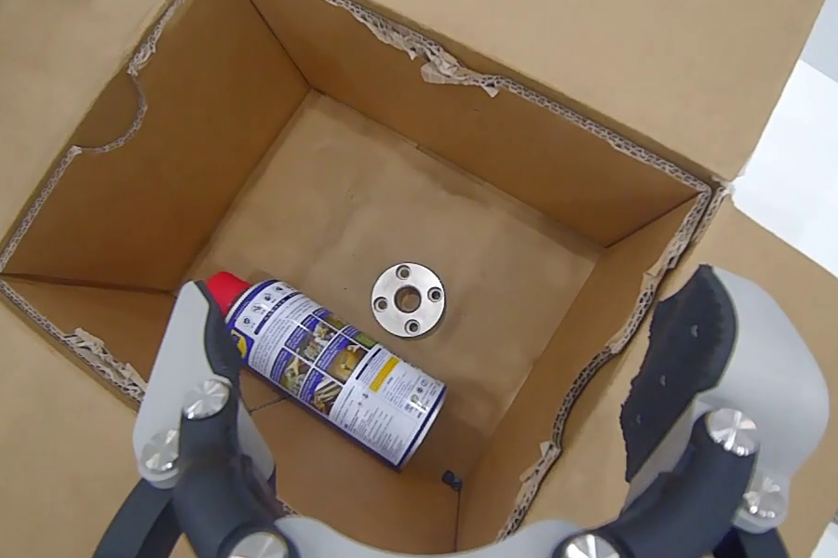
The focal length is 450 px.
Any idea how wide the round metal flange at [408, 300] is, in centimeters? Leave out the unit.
5.7
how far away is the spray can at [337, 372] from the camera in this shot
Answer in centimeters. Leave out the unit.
29.0
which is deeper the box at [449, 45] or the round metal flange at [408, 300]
round metal flange
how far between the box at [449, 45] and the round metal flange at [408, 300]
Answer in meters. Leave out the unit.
0.194
